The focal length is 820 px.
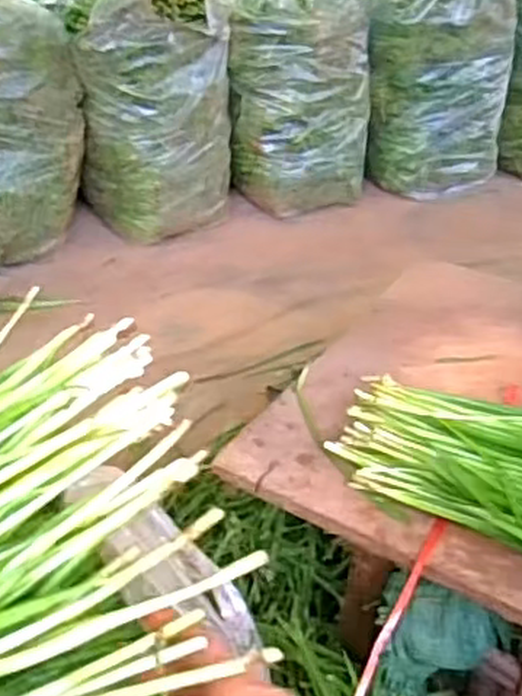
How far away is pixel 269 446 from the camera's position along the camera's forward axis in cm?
67.0

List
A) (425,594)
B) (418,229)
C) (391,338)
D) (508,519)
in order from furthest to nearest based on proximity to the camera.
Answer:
1. (418,229)
2. (391,338)
3. (425,594)
4. (508,519)

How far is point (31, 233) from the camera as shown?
151.9 centimetres

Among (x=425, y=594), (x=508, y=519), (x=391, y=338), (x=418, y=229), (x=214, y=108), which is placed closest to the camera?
(x=508, y=519)

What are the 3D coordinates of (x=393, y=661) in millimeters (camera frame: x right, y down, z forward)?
(112, 265, 711)

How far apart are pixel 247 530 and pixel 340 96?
102.5 centimetres

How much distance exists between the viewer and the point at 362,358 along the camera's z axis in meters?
0.77

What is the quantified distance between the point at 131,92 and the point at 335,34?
44.2 centimetres

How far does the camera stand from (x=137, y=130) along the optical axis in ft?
4.95

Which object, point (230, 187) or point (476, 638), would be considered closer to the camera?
point (476, 638)

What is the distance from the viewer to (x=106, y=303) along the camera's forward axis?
1512mm

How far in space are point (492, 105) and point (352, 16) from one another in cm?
36.9

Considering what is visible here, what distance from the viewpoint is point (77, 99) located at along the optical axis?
4.895 feet

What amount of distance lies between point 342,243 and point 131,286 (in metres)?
0.44

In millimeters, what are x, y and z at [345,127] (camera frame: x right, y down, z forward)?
(177, -462, 1691)

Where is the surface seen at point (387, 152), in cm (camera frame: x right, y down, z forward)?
(28.1, -43.5, 179.5)

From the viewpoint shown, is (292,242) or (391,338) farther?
(292,242)

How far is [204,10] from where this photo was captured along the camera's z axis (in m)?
1.44

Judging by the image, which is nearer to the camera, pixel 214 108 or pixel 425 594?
pixel 425 594

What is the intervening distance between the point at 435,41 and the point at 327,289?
0.58 meters

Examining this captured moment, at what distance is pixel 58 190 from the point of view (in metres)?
1.53

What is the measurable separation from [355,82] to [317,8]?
17.2 cm

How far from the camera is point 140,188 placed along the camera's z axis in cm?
155.5
